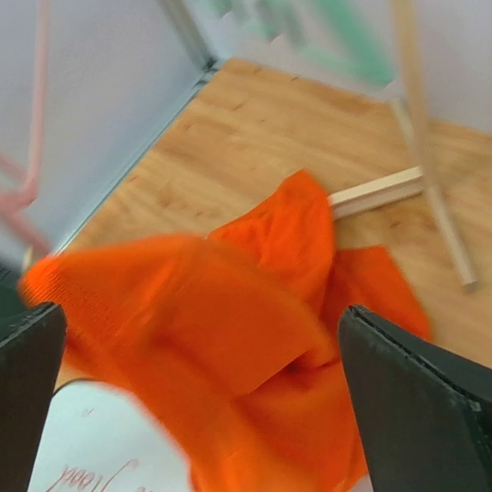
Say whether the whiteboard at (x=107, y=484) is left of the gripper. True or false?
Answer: True.
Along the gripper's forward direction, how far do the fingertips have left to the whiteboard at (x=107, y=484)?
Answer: 1.7 inches.
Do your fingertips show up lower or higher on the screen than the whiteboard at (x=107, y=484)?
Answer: Higher.
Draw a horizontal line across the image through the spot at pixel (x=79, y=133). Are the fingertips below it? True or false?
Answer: True.
